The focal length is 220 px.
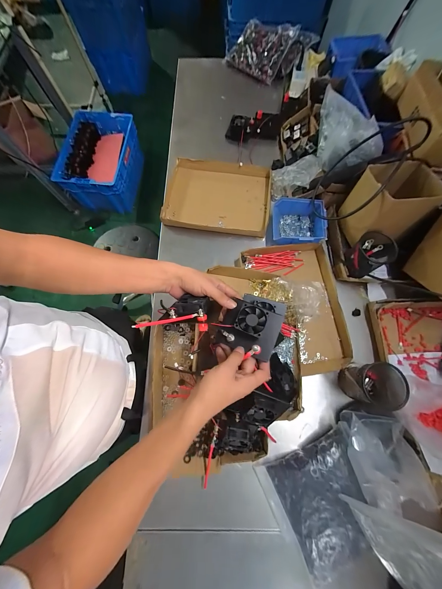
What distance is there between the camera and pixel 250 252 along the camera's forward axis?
596 mm

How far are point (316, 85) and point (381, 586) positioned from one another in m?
1.38

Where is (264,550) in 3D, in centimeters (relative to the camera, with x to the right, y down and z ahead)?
(8.5, 50.5, 42.6)

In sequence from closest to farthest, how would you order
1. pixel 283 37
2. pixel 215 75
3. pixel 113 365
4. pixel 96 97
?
pixel 113 365 < pixel 283 37 < pixel 215 75 < pixel 96 97

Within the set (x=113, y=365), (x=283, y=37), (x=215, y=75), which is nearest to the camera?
(x=113, y=365)

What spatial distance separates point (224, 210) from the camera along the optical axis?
668 millimetres

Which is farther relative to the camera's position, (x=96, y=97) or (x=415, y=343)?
(x=96, y=97)

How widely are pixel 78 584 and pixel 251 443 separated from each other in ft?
1.05

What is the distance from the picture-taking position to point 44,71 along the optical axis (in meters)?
1.24

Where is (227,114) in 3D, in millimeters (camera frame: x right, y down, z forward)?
(27, -796, 955)

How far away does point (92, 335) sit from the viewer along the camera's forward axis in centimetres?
35.8

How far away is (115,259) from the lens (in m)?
0.36

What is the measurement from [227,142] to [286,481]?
969 millimetres

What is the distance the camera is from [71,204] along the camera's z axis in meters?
1.52

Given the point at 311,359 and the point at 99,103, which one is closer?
the point at 311,359

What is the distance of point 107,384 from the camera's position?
34.4cm

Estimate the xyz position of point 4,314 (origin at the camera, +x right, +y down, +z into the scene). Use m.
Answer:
(-0.241, 0.022, 0.241)

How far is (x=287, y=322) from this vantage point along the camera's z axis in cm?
51.3

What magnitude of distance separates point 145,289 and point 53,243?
0.15 meters

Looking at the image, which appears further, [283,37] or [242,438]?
[283,37]

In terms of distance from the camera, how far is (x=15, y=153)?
1.11 metres

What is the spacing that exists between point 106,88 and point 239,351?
2.55 m

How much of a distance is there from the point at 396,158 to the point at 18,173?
7.745ft
